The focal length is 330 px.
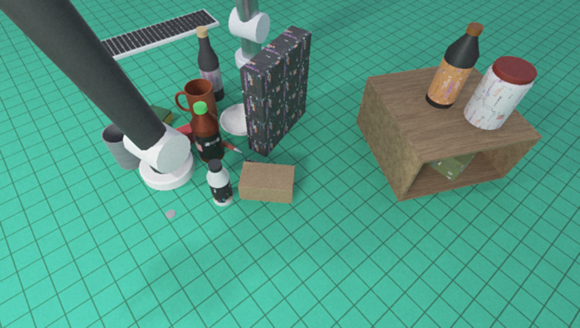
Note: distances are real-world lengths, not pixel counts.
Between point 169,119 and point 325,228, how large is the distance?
0.558 metres

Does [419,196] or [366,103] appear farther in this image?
[366,103]

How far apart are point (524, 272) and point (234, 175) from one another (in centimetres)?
71.2

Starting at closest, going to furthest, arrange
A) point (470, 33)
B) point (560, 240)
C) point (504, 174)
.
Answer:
point (470, 33) < point (560, 240) < point (504, 174)

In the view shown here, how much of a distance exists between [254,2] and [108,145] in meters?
0.575

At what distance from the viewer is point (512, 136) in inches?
29.32

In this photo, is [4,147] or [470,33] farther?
[4,147]

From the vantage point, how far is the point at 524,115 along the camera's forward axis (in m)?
1.026

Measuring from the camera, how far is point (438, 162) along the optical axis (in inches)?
33.81

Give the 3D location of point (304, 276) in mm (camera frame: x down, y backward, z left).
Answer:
(243, -706, -32)

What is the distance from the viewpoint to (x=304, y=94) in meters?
0.942

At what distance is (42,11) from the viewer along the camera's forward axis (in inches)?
16.97

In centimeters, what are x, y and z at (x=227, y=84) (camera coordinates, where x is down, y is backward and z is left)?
(-26.6, -108.7, 20.9)

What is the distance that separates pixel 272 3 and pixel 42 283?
4.202 feet

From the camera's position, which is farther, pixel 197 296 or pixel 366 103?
pixel 366 103

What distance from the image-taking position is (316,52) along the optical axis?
3.967 feet

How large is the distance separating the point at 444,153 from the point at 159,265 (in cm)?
66.8

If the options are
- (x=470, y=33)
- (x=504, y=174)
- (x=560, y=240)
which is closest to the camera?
(x=470, y=33)

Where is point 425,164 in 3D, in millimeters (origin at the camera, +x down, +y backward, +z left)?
(1, -890, -369)

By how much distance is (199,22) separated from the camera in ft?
4.219

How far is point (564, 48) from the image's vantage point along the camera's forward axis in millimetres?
1261

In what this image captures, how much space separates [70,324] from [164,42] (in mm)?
958

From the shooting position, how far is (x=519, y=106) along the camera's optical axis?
3.454 ft
